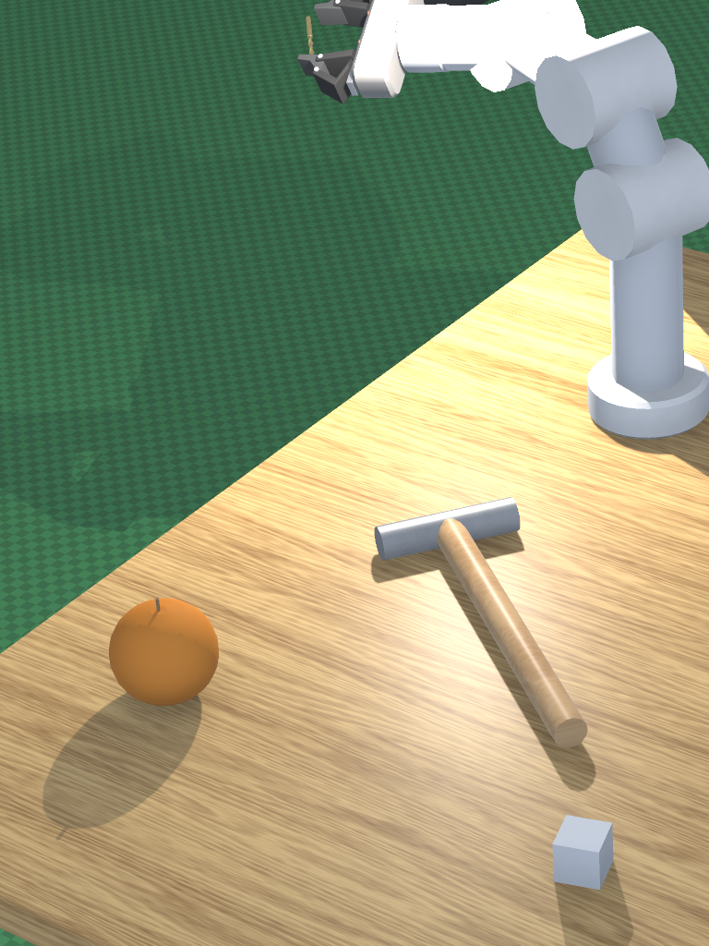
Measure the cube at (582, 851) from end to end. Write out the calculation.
Actual size ~ 4.4 cm
Endpoints: (576, 885), (588, 819)
Size in the image = sqrt((588 - 576)**2 + (885 - 819)**2) = 67 px
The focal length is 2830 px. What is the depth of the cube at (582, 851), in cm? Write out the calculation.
Depth = focal length * actual size / size in the image = 2830 * 4.4 / 67 = 185.9 cm
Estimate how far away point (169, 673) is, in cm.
199.5
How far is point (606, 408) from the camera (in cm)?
230.1
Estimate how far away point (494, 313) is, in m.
2.503
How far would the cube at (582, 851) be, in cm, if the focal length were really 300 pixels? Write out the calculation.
Depth = focal length * actual size / size in the image = 300 * 4.4 / 67 = 19.7 cm
